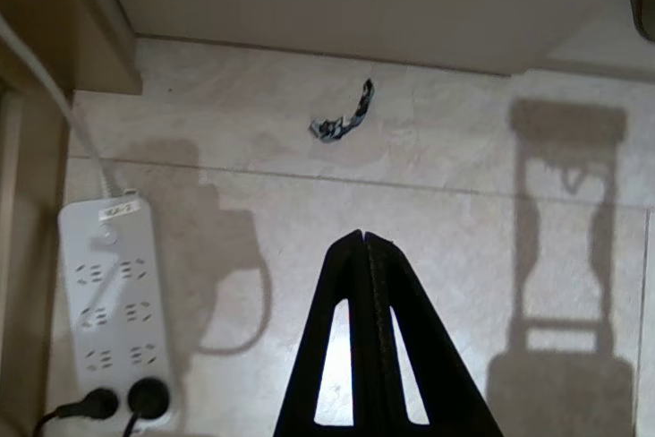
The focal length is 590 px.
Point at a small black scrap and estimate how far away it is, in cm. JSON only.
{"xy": [327, 129], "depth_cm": 58.6}
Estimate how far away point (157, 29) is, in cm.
53.8
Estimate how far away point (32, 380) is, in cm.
52.6
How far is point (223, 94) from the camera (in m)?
0.58
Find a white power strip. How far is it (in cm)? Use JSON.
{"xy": [104, 225], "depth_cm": 53.4}
